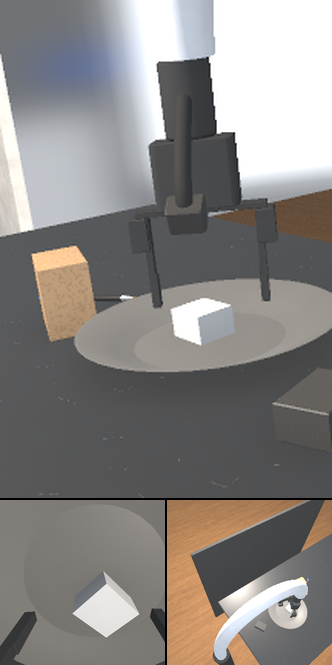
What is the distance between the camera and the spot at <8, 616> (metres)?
Approximately 0.142 m.
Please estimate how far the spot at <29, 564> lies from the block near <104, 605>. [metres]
Approximately 0.076 m.
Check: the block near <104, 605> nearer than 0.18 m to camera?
Yep.
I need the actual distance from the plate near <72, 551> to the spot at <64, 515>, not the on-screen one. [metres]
Approximately 0.027 m.
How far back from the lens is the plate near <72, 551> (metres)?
Approximately 0.118 m.
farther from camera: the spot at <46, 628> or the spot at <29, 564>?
The spot at <46, 628>.
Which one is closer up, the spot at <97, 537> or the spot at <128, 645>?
The spot at <97, 537>.
